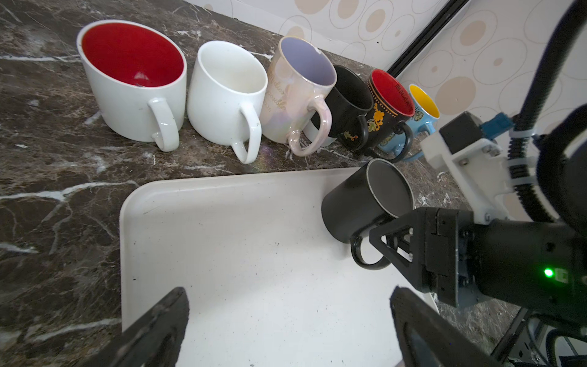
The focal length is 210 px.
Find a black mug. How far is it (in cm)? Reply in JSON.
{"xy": [374, 196], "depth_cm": 23.0}
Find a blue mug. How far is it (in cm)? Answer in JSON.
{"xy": [426, 115], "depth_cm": 38.5}
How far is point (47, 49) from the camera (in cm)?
23.9
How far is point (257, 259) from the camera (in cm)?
23.8
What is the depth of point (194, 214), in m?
0.23
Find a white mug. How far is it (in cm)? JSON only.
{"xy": [135, 65], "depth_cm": 23.3}
